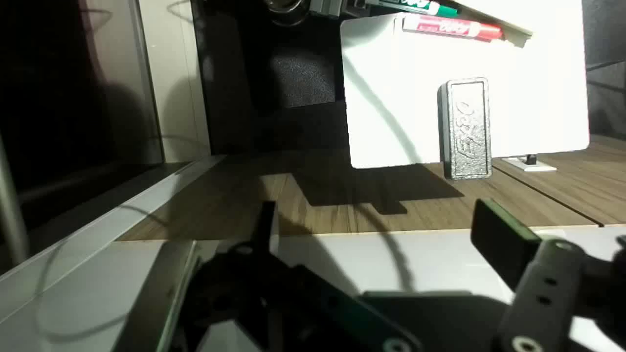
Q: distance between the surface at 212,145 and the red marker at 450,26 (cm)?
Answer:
132.8
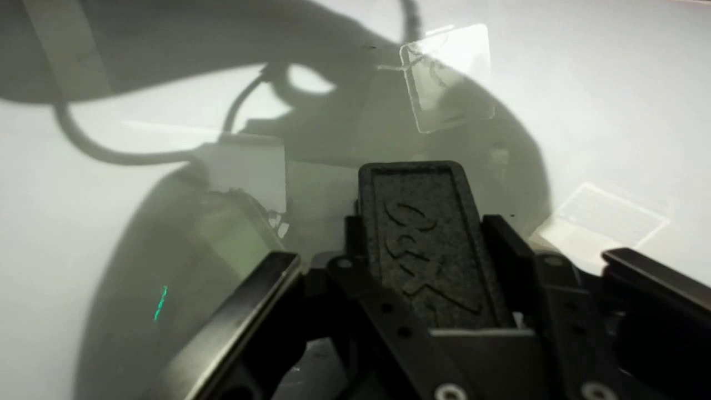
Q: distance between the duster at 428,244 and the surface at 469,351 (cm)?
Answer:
7.0
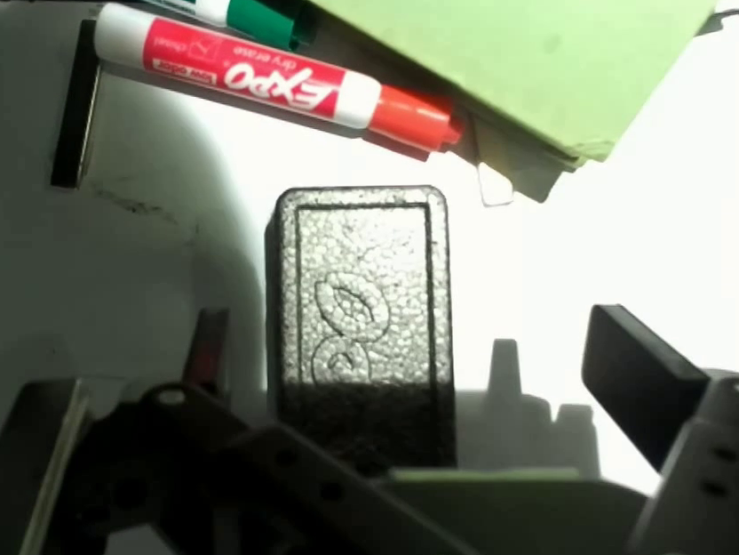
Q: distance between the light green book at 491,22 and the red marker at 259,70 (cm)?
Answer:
7.0
